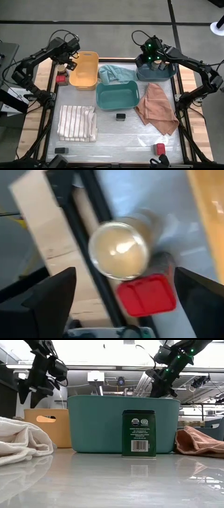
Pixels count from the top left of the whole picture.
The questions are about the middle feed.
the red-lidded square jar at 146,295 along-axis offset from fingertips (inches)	2.2
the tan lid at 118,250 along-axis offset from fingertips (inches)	2.0
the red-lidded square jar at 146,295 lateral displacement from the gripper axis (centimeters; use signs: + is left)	-2.7
